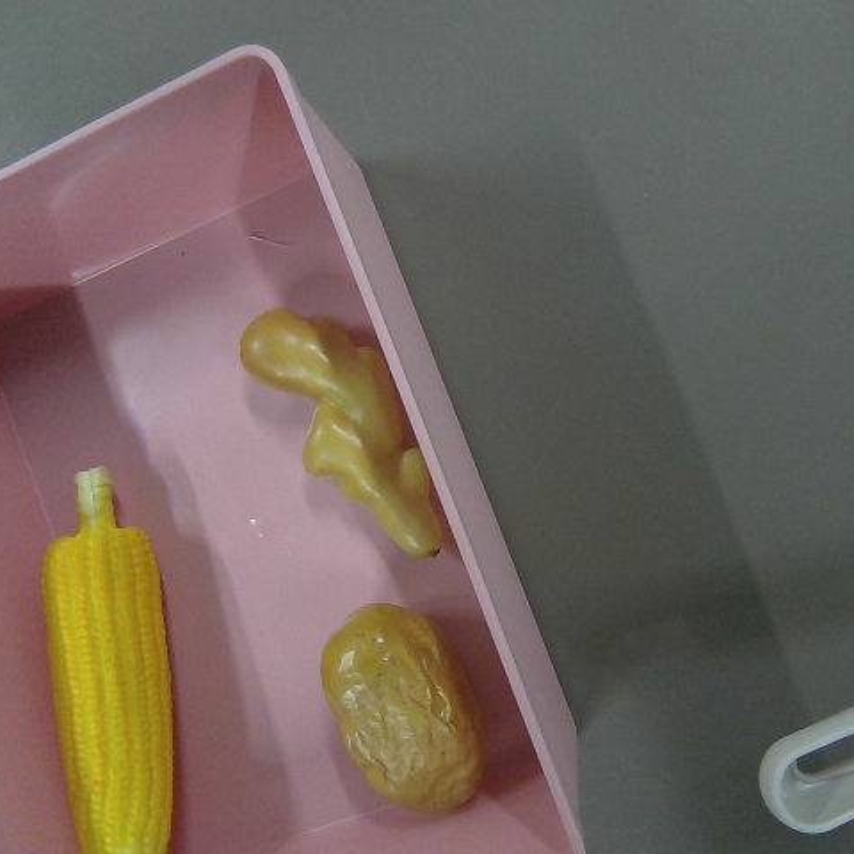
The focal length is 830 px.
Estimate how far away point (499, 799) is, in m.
0.370
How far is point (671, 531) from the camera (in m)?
0.377
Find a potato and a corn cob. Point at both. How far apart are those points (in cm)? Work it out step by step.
Potato: at (404, 707), depth ~ 34.2 cm
Corn cob: at (107, 653), depth ~ 37.2 cm
Difference across the image ~ 13.8 cm
Depth difference = 37.2 - 34.2 = 3.0 cm
Straight-line distance = sqrt(difference across the image**2 + depth difference**2) = sqrt(13.8**2 + 3.0**2) = 14.1 cm
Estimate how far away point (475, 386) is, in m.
0.390
